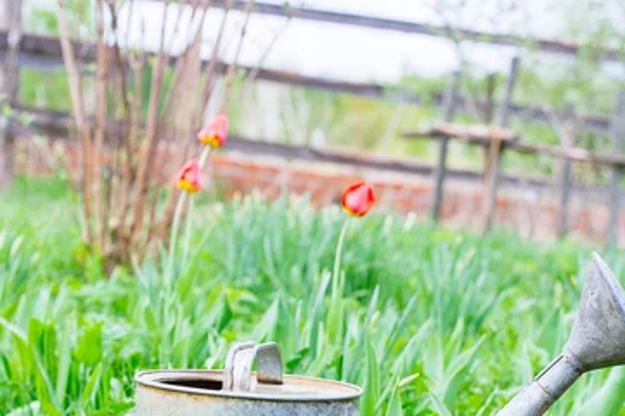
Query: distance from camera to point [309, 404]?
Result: Approx. 153 cm
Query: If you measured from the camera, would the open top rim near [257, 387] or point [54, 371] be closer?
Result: The open top rim near [257, 387]
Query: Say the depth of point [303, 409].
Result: Approx. 153 cm
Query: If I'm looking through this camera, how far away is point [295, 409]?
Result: Approx. 153 cm
